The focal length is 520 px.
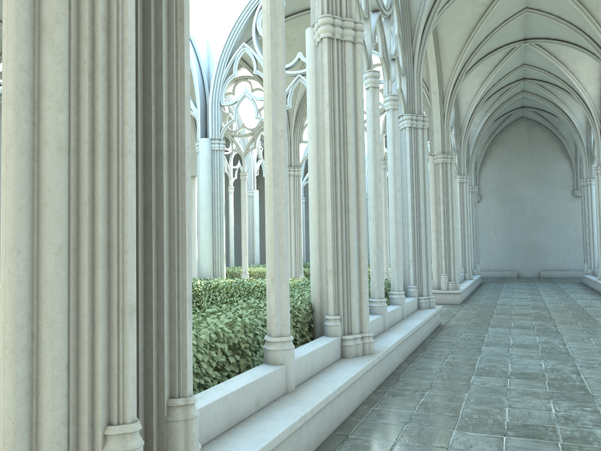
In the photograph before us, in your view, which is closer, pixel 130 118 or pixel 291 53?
pixel 130 118

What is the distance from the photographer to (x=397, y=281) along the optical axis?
27.9 ft

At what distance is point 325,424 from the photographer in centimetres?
415

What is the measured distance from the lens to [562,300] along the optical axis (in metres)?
14.2

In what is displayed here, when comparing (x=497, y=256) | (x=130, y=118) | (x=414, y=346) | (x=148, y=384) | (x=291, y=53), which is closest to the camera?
(x=130, y=118)

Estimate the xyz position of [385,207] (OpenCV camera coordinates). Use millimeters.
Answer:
(2447, -517, 15020)

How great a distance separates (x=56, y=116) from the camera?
6.96 feet

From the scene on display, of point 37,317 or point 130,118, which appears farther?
point 130,118

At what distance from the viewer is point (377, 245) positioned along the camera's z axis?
7.35m

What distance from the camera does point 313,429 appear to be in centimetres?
392

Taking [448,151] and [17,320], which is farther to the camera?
[448,151]

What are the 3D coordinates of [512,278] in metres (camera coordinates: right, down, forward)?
(9.94, 2.49, 24.44)

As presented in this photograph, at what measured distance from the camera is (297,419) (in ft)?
11.6

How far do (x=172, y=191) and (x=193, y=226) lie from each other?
1520 centimetres

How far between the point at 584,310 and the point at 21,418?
12653mm

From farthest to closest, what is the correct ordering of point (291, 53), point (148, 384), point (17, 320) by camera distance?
point (291, 53), point (148, 384), point (17, 320)

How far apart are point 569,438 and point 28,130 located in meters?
4.27

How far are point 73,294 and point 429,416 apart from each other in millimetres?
3570

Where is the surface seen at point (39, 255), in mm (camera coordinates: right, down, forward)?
(-1050, 122, 2094)

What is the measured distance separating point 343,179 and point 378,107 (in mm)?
2241

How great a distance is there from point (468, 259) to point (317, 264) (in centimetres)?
1388

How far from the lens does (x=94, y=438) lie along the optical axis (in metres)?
2.12

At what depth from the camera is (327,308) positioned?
560 centimetres
